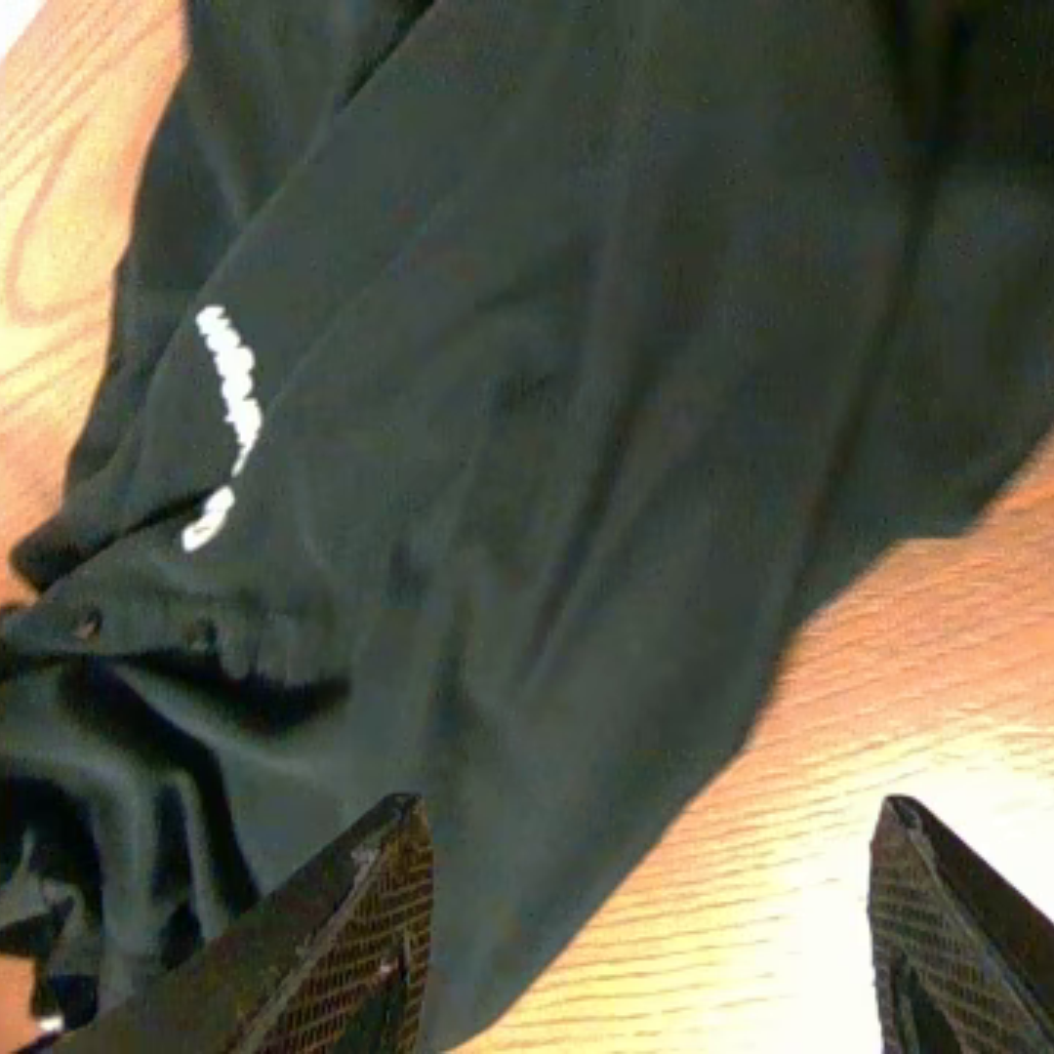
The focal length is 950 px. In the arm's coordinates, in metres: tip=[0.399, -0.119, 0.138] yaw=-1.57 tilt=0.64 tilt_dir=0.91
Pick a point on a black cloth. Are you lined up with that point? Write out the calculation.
Black cloth: pixel (633, 291)
Where the gripper would land if it went straight down: (974, 642)
Offset right in the picture ≈ -0.092 m
Offset up in the picture ≈ 0.089 m
Picture right, in the arm's axes = (cos(yaw), sin(yaw)) = (cos(-1.57), sin(-1.57)) = (0.001, -1.000)
Picture up, in the arm's axes = (-sin(yaw), cos(yaw)) = (1.000, 0.001)
Move = offset right · picture right + offset up · picture up = -0.092 · (0.001, -1.000) + 0.089 · (1.000, 0.001) = (0.089, 0.092) m
New position = tip + move = (0.399, -0.119) + (0.089, 0.092) = (0.488, -0.027) m
Distance to move = √(0.089² + 0.092²) = 0.128 m
Lined up (within 0.02 m)? 0.128 ≥ 0.02, so no
